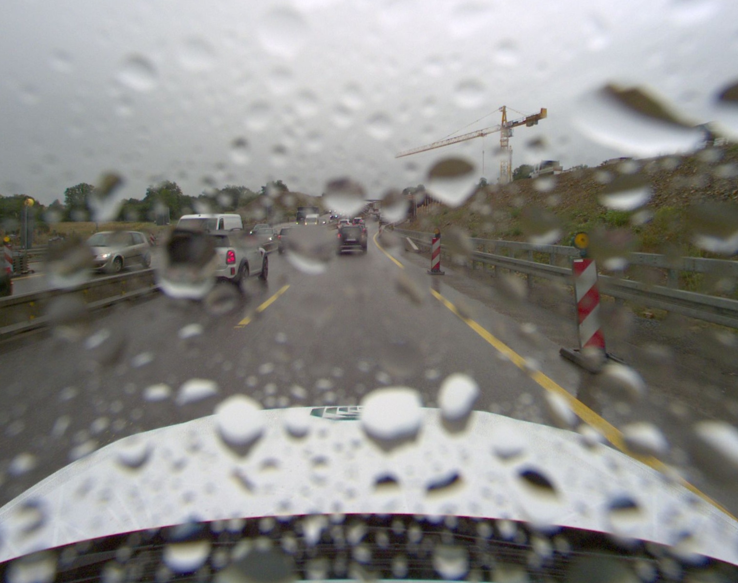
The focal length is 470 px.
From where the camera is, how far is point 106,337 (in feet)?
30.9

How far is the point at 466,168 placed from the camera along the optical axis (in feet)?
49.3

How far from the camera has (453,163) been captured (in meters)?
15.0

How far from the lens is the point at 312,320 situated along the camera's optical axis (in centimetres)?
801

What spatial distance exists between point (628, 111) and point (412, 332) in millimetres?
11028

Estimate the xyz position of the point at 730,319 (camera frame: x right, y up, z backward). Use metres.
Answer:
(3.94, -0.27, -5.49)

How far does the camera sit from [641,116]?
205 inches

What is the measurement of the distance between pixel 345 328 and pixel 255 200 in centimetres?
484

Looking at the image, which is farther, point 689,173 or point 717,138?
point 717,138

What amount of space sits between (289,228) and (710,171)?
19959 mm

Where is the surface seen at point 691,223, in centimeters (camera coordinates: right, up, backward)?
(952, 206, -1438)

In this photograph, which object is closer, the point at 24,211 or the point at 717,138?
the point at 24,211

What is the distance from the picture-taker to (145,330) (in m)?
10.4

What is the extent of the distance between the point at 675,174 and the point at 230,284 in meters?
18.4

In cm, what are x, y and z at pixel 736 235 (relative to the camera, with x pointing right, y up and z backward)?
(936, 148, -1254)

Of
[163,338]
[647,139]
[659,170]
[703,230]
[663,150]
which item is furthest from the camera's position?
[663,150]

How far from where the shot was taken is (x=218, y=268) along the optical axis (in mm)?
10570

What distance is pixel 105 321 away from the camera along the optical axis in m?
8.52

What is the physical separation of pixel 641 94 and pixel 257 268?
8.17 meters

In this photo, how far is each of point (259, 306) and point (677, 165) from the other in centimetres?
1996

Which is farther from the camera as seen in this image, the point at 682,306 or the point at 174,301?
the point at 174,301

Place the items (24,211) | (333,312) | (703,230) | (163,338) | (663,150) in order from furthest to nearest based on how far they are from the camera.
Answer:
(663,150)
(24,211)
(703,230)
(163,338)
(333,312)

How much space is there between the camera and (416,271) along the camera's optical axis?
619 inches
